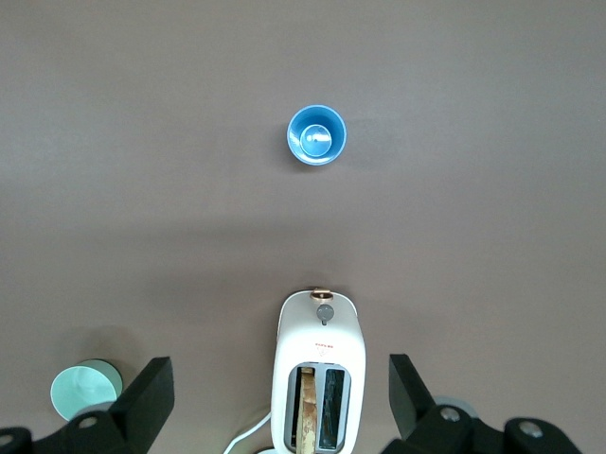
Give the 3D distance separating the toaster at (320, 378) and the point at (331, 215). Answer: 26.6 cm
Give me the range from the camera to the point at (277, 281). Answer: 66.0 cm
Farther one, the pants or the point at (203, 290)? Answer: not in view
